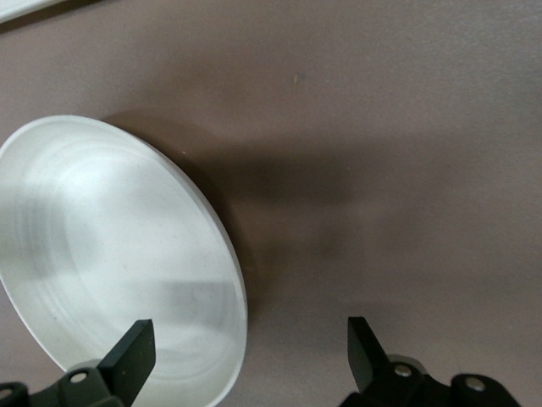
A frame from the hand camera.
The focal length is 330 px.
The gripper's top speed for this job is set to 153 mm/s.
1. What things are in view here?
A round white dish, black gripper fingers, a brownish surface, part of a white object
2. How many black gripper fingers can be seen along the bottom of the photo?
Two
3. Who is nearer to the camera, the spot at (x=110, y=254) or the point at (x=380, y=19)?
the point at (x=380, y=19)
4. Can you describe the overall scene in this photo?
A round white dish with a smooth, shiny inside sits on the left of a plain brownish surface. Two black gripper fingers reach in from the bottom edge, and soft shadows fall across the surface. A bit of something white also shows in the top left corner.
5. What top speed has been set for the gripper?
153 mm/s
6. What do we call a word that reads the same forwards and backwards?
A palindrome
